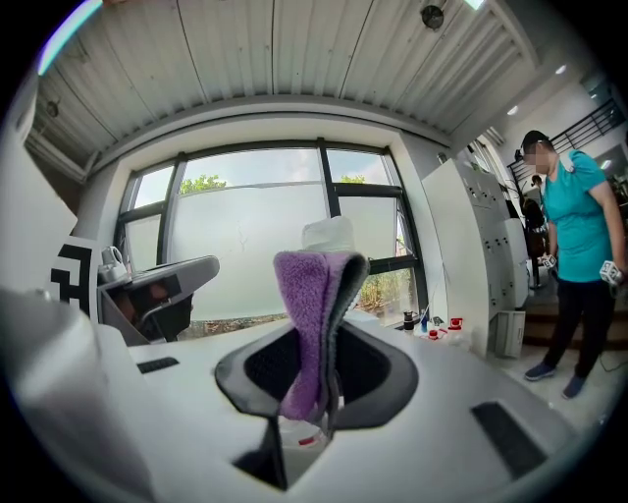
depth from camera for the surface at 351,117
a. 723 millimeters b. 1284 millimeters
b. 1284 millimeters

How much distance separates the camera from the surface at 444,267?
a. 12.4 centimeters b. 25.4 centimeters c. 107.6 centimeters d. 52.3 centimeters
c. 107.6 centimeters

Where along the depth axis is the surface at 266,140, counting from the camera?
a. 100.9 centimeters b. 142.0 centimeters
b. 142.0 centimeters

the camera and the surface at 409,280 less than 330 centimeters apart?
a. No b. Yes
b. Yes

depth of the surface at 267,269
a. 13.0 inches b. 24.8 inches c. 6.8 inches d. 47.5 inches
d. 47.5 inches

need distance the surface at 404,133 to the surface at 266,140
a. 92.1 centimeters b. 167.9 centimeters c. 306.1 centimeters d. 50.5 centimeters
b. 167.9 centimeters

